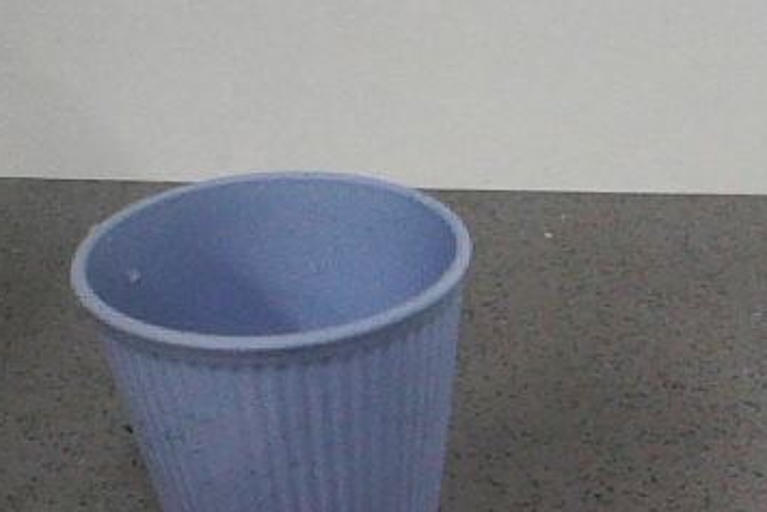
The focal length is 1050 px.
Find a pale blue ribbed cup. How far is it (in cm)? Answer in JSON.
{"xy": [277, 312], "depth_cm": 27.4}
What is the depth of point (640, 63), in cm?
48.9
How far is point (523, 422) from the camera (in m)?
0.36
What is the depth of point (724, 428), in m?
0.36
